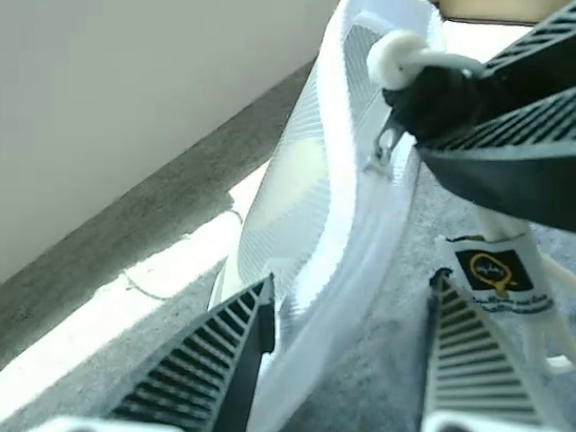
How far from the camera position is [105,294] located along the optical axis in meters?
0.37

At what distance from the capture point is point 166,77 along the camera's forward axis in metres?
0.46

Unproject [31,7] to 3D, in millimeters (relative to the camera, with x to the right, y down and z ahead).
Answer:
(-201, -163, 372)

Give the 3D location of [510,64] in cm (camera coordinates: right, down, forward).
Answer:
(5.0, -3.4, 10.8)

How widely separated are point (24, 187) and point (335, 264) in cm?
38.9

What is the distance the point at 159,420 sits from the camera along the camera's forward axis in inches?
3.21

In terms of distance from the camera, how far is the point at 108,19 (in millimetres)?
409

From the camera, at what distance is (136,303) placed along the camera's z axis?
0.35m

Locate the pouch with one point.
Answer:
[309, 178]

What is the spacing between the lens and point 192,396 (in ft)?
0.29

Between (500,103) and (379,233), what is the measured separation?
1.62 inches

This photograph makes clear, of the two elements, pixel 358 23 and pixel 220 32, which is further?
pixel 220 32

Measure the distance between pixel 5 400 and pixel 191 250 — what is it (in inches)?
6.36

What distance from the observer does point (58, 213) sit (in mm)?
444

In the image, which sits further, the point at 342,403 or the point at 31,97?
the point at 31,97

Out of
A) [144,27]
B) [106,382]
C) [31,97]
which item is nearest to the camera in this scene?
[106,382]

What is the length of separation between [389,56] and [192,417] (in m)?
0.08

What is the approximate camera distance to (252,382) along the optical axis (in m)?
0.11
